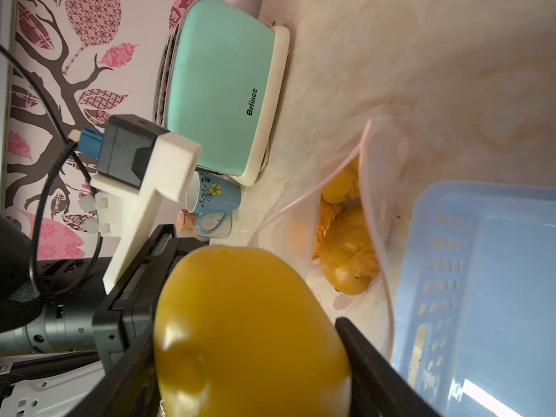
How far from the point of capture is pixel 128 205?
0.123 meters

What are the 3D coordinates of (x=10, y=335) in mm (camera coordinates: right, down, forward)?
(-161, 72, 125)

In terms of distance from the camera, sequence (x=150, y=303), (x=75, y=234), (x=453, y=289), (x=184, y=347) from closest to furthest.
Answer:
(x=184, y=347), (x=150, y=303), (x=453, y=289), (x=75, y=234)

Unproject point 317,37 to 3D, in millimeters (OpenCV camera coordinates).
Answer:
(62, -260, 381)

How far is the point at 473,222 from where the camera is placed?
0.670 ft

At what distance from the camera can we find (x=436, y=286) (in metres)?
0.184

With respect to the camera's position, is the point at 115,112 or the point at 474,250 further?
the point at 115,112

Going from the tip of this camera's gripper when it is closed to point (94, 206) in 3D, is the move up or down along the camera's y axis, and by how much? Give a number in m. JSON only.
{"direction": "up", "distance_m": 0.048}

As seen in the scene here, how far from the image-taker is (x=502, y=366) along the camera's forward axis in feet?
0.641

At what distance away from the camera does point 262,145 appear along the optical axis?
432 millimetres

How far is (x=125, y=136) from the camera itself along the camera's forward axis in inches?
4.21

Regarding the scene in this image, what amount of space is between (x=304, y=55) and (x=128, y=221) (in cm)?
39.6

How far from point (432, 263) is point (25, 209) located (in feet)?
2.182

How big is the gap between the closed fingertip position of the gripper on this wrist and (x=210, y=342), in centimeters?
3.5

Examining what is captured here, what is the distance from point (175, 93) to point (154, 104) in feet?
0.438

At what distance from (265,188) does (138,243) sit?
0.323 m

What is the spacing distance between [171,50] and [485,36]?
0.412 metres

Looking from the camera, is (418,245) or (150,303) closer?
(150,303)

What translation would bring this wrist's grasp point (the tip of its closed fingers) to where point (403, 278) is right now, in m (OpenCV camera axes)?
(0.097, -0.003, 0.079)

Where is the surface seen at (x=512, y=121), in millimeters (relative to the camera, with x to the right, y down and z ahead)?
(182, -64, 204)

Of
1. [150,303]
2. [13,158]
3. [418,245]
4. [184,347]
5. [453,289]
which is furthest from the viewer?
[13,158]

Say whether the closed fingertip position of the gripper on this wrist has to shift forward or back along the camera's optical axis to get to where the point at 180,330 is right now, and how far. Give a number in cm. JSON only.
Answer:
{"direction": "back", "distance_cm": 3.0}

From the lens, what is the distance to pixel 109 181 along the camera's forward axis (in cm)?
11.3

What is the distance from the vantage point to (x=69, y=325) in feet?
0.424

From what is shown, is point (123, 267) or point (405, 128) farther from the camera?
point (405, 128)

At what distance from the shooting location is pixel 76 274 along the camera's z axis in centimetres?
14.3

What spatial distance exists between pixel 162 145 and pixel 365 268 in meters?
0.200
